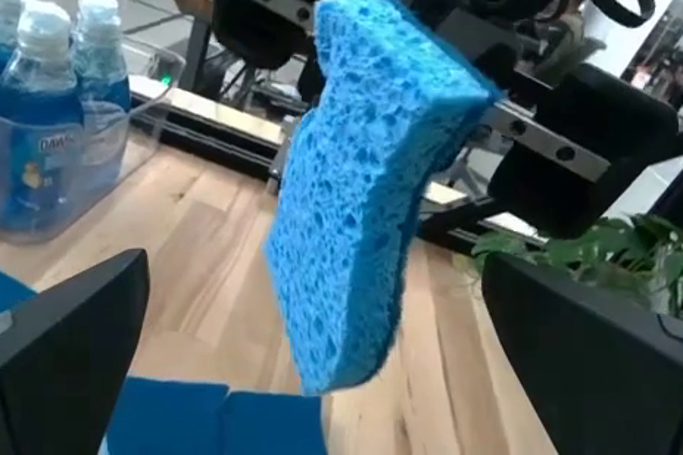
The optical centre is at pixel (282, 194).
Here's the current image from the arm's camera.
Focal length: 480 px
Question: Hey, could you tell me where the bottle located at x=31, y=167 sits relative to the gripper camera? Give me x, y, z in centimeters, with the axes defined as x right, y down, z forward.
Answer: (-17.8, -1.9, 33.8)

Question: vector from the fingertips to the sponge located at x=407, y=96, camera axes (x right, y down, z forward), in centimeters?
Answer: (1.5, -3.8, -1.6)

